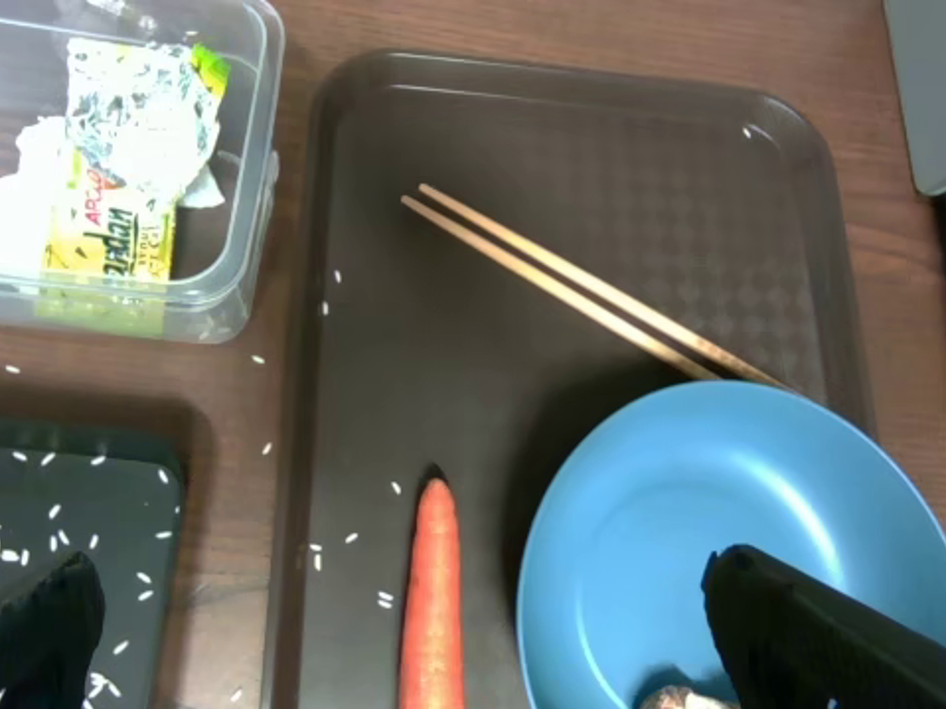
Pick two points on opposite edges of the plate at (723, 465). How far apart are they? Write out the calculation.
Real span: about 18.5 cm
Edges: (523, 570), (927, 506)
Span in the image = sqrt((927 - 523)^2 + (570 - 506)^2) = 409 px
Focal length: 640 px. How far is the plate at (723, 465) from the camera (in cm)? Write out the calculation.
Distance = focal length * real span / span in the image = 640 * 18.5 / 409 = 28.9 cm
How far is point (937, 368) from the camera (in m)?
0.359
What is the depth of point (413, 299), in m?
0.330
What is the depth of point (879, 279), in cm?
37.0
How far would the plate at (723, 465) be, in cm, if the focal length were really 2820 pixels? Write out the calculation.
Distance = focal length * real span / span in the image = 2820 * 18.5 / 409 = 127.6 cm
